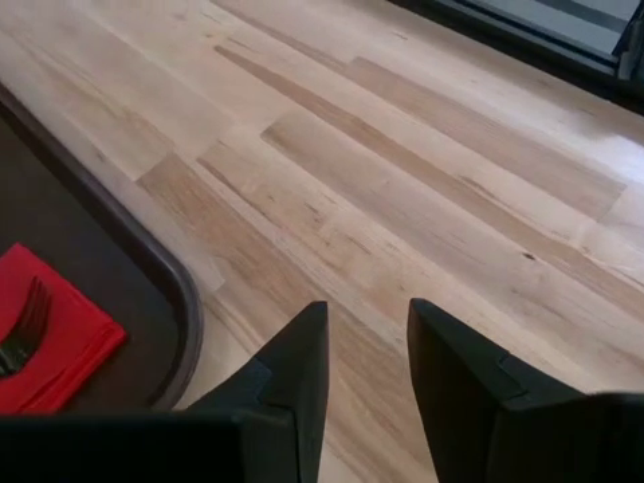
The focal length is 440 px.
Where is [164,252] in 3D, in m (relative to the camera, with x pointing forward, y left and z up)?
(0.274, 0.099, -0.007)

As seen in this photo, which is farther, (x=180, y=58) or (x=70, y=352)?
(x=180, y=58)

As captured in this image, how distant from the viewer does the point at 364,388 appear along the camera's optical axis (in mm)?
239

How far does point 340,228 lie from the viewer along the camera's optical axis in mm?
289

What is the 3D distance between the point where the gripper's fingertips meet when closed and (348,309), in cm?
15.4

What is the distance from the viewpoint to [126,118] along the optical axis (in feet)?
1.190

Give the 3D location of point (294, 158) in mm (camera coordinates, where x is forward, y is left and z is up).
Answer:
(321, 20, 61)

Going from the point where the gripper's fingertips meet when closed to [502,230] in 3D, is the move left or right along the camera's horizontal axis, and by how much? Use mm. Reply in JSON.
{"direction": "right", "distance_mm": 103}

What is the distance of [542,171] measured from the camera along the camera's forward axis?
291mm

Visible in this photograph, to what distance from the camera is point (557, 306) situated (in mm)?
248

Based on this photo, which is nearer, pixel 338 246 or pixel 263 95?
pixel 338 246

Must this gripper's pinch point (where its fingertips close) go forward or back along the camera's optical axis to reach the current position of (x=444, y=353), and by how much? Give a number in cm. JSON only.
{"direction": "back", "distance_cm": 3.3}

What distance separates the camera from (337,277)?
0.273m

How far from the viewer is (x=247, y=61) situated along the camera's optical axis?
0.378 m

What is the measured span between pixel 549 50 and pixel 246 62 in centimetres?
24.4

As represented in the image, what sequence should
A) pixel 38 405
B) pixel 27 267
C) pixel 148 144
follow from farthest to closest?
pixel 148 144, pixel 27 267, pixel 38 405

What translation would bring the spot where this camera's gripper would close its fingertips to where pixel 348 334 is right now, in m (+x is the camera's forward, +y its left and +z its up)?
(0.146, -0.004, -0.036)

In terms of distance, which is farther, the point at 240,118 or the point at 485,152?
the point at 240,118

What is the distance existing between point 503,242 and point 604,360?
0.084 metres

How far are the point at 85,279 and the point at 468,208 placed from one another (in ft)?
0.848

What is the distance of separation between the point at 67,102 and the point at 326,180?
0.822 ft

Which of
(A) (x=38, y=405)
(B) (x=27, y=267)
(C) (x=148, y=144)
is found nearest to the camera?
(A) (x=38, y=405)

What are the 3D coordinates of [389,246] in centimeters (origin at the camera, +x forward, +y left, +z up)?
(27.8, -4.3, -0.3)

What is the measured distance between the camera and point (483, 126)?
0.314 metres

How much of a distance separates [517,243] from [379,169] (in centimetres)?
10.4

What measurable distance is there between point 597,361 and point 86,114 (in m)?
0.414

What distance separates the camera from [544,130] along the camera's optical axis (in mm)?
306
